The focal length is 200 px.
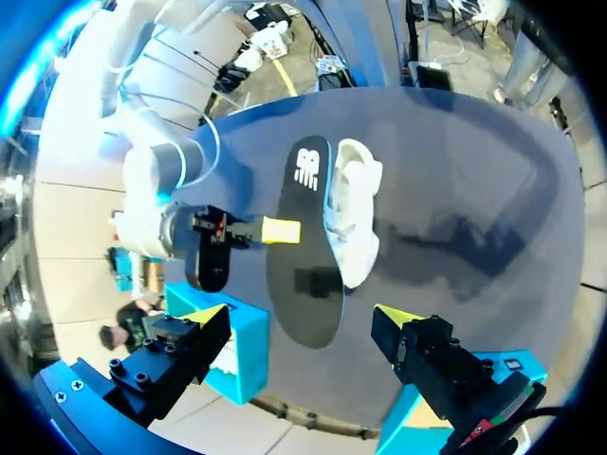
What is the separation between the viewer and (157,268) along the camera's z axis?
1426mm

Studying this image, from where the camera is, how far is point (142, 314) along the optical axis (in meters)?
1.24

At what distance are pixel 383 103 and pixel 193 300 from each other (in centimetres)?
75.3

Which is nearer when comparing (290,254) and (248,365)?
(290,254)

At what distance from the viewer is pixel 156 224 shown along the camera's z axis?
0.24 meters

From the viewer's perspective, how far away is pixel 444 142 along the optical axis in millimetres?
337

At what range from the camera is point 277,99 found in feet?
4.94

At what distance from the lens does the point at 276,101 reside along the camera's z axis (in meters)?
0.54

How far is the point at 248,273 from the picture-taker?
1.845ft

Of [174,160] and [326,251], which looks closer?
[326,251]

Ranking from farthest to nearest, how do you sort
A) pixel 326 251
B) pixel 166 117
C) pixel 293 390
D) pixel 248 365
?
pixel 166 117 → pixel 293 390 → pixel 248 365 → pixel 326 251

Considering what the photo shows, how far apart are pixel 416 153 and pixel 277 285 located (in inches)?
15.68

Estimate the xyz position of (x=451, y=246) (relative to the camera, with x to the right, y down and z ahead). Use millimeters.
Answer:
(313, 31, 332)

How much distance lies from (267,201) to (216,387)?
0.62 m

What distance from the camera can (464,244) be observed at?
319 mm

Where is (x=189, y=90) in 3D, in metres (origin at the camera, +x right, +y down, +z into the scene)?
(-1.240, -1.561, 1.533)

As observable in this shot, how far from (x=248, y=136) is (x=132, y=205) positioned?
0.44 meters

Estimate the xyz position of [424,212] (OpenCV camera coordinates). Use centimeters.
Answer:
(25.6, -4.1, 36.3)

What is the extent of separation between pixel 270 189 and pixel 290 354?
0.47 metres

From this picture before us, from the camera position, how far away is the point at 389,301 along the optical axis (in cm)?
38.9

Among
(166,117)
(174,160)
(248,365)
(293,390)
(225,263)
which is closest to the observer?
(225,263)

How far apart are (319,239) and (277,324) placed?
40.5 cm

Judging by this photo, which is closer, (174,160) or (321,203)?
(321,203)
